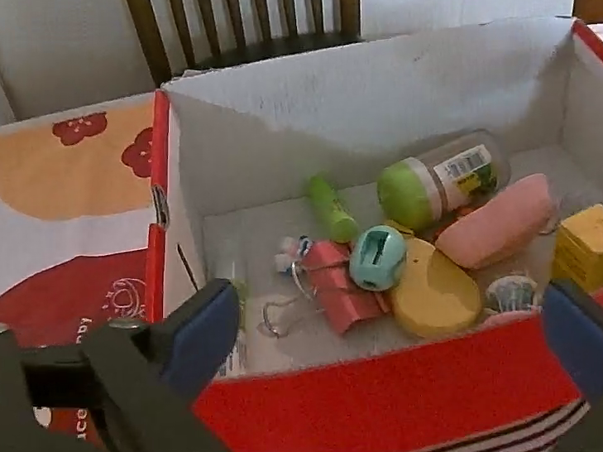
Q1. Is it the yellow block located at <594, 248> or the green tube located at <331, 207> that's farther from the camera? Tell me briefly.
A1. The green tube, I'd say.

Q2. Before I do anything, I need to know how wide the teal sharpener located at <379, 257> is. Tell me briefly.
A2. Approximately 2.9 centimeters.

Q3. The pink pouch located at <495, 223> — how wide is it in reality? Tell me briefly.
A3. Around 3.3 centimeters, I'd say.

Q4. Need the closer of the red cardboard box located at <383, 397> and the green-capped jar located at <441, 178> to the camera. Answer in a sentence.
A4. Pretty sure it's the red cardboard box.

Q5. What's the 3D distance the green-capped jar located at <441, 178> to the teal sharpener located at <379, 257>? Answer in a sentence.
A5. It comes to 6.7 centimeters.

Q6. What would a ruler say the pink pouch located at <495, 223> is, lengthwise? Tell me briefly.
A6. Roughly 6.7 centimeters.

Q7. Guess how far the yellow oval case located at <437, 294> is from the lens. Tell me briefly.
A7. Roughly 33.3 centimeters from the viewpoint.

